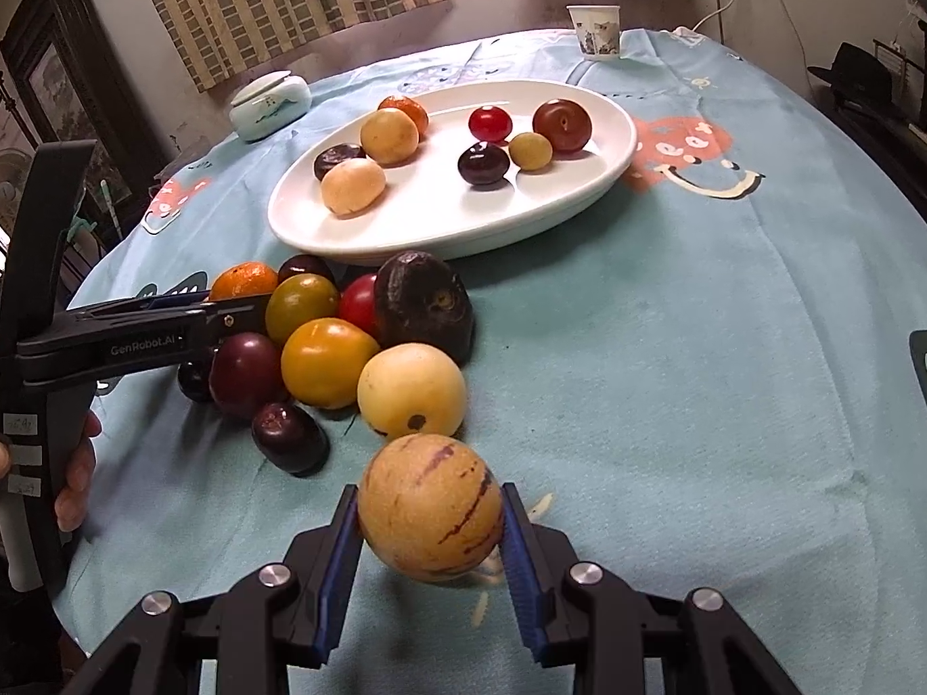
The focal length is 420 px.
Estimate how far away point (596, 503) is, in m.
0.13
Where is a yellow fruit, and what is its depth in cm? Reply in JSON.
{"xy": [428, 497], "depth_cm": 9.5}
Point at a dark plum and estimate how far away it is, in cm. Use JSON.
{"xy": [293, 441], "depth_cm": 15.3}
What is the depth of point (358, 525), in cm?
10.6
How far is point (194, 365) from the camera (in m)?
0.19
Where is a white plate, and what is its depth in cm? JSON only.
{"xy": [428, 209], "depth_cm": 24.1}
